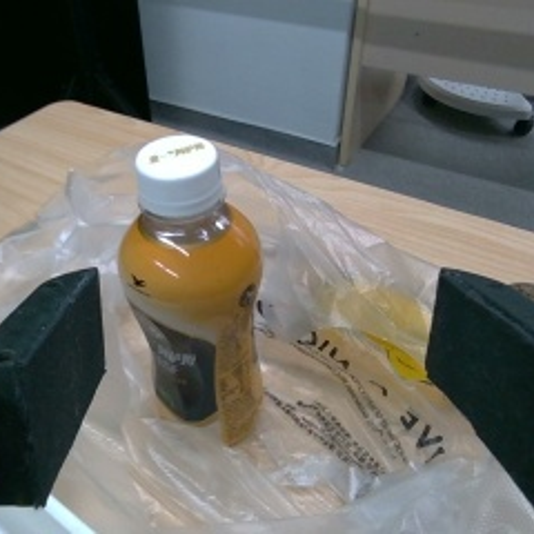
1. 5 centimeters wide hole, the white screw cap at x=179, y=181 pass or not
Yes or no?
Yes
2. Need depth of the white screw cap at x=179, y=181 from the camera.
About 0.160 meters.
